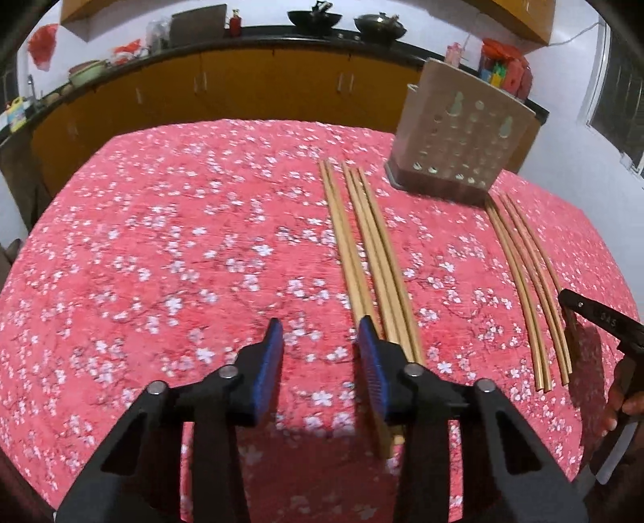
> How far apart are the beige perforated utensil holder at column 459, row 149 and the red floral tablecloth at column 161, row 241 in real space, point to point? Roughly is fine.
28cm
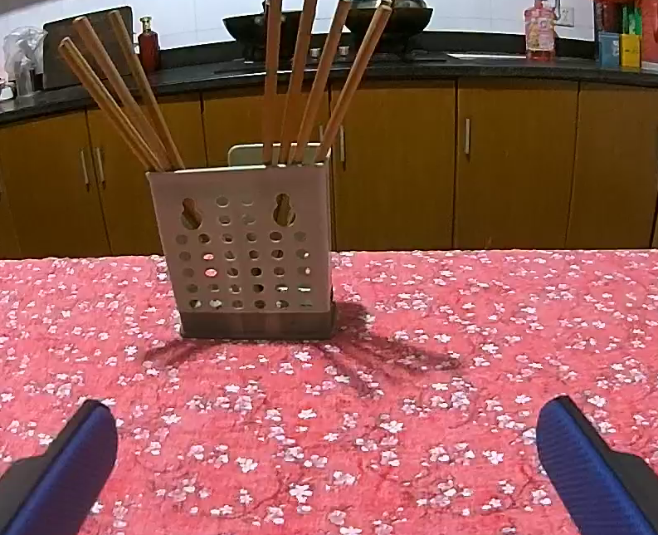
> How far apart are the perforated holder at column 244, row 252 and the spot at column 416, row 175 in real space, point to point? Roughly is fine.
123cm
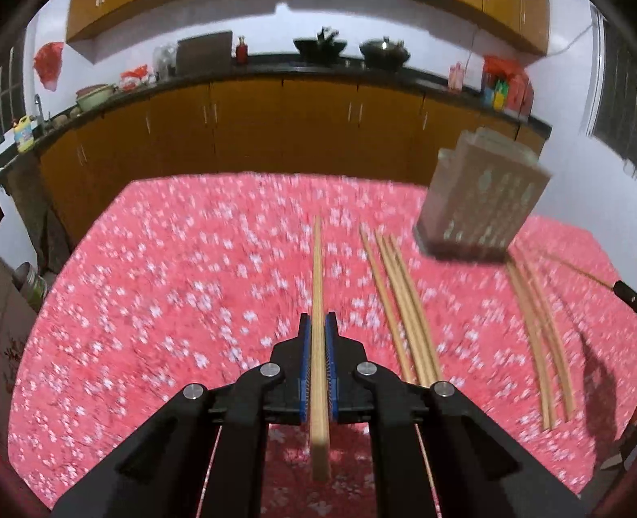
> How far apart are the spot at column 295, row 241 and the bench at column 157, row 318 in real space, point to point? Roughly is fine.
16cm
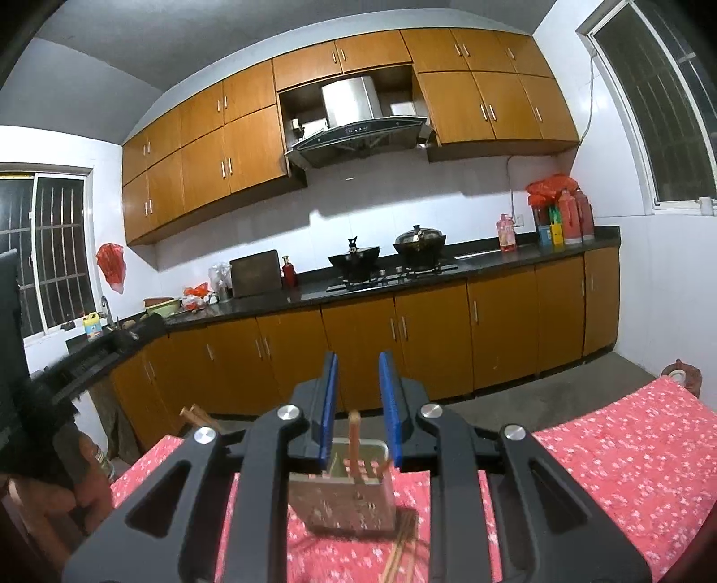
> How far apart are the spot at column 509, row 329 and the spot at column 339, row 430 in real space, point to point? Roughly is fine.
110cm
